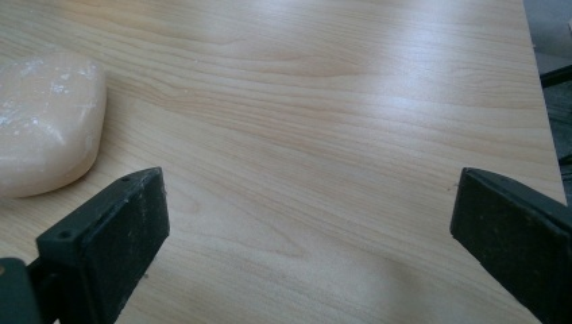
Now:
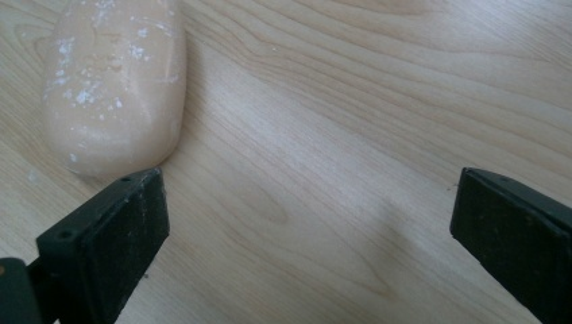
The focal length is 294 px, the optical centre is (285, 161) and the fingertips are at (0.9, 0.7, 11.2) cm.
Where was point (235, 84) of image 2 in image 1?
[152, 117]
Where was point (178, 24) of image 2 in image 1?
[99, 74]
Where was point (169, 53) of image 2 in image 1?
[88, 89]
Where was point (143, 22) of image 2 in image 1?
[67, 70]
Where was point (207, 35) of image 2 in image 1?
[128, 89]
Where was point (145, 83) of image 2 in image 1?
[63, 107]
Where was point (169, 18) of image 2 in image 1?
[90, 69]
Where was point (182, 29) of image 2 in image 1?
[104, 80]
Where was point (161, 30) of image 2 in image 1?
[82, 75]
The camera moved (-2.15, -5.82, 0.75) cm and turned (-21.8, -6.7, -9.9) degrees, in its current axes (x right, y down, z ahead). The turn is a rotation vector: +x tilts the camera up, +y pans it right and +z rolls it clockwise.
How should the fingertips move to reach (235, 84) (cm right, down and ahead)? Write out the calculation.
Match in image 1: (152, 117)
Lens distortion: small
Without the rotation = (152, 117) rotated by (21.8, 6.7, 9.9) degrees = (195, -28)
Parallax in y = -28 - 84 = -112 px
Pixels from centre = -28 - 161 = -189 px
Depth = (focal length · move down - pixels from centre · move ahead) / parallax = (294 · (-5.82) - (-189) · 0.75) / (-112) = (-1711.08 - (-141.75)) / (-112) = -1569.33 / (-112) = 14.0 cm
Right of the camera = (x - centre x) · depth / focal length = (235 - 285) · 14.0 / 294 = -2.4 cm
Down from the camera = (y - centre y) · depth / focal length = (84 - 161) · 14.0 / 294 = -3.7 cm
From the fingertips = (right, down, depth) - fingertips = (-2.4, -3.7, 14.0) - (0.9, 0.7, 11.2) = (-3.3, -4.4, 2.8) cm
Between the fingers? no
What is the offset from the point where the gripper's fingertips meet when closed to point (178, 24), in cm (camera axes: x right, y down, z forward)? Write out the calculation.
Match in image 1: (99, 74)
Lens distortion: small
Without the rotation = (99, 74) rotated by (21.8, 6.7, 9.9) degrees = (138, -95)
Parallax in y = -95 - 24 = -119 px
Pixels from centre = -95 - 161 = -256 px
Depth = (focal length · move down - pixels from centre · move ahead) / parallax = (294 · (-5.82) - (-256) · 0.75) / (-119) = (-1711.08 - (-192)) / (-119) = -1519.08 / (-119) = 12.8 cm
Right of the camera = (x - centre x) · depth / focal length = (178 - 285) · 12.8 / 294 = -4.7 cm
Down from the camera = (y - centre y) · depth / focal length = (24 - 161) · 12.8 / 294 = -6.0 cm
From the fingertips = (right, down, depth) - fingertips = (-4.7, -6.0, 12.8) - (0.9, 0.7, 11.2) = (-5.6, -6.7, 1.6) cm
Between the fingers? no
